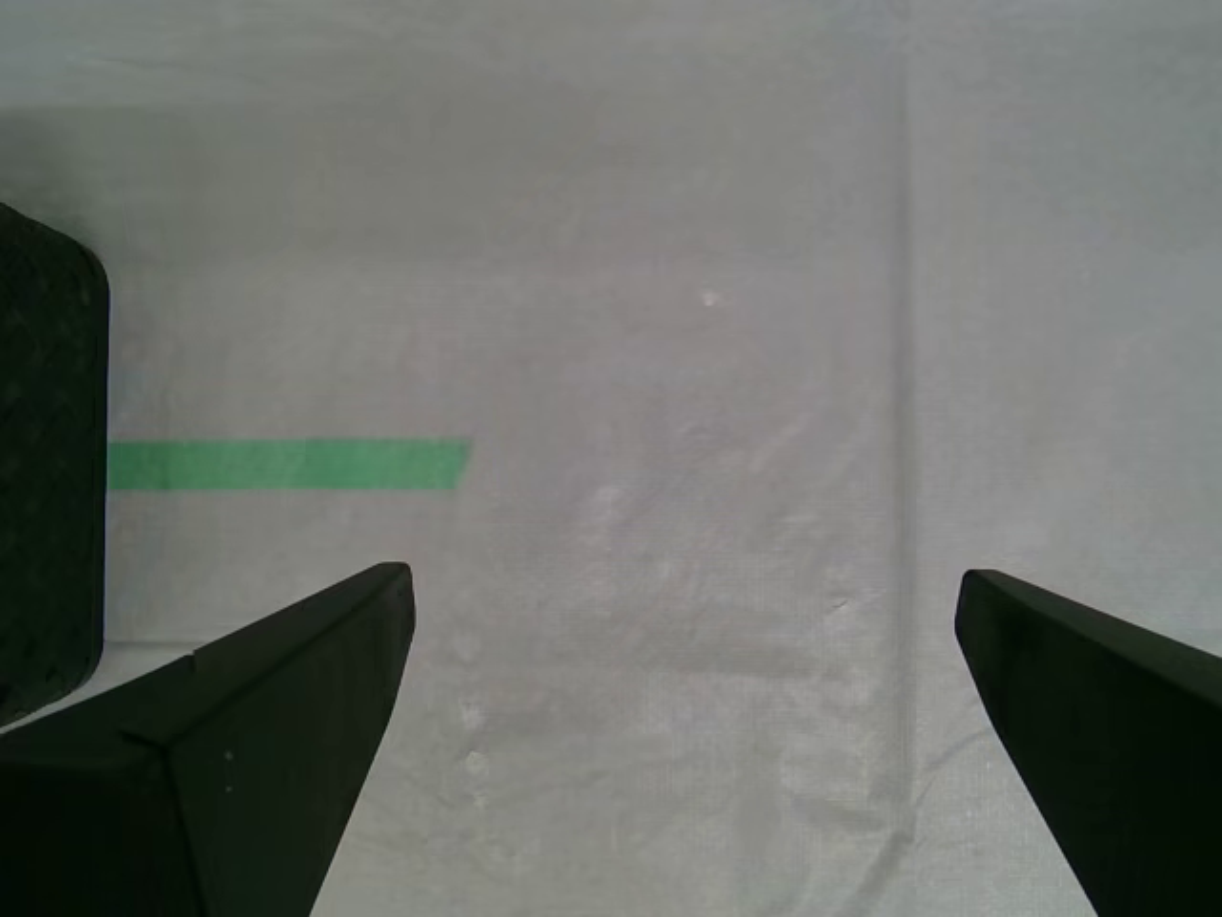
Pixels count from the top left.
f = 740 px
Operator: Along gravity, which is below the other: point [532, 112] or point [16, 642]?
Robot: Point [532, 112]
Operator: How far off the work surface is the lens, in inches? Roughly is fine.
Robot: 11 inches
